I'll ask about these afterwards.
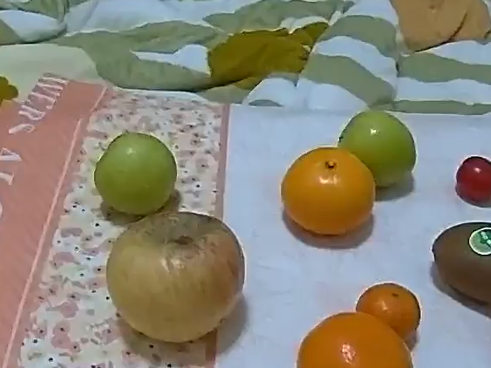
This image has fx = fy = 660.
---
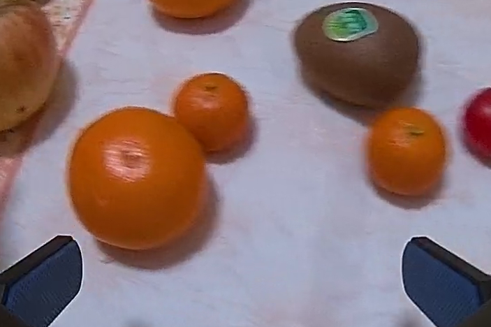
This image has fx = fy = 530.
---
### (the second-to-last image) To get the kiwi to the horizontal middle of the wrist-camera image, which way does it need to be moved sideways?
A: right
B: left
B

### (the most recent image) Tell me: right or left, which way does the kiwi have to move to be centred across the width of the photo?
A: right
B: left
B

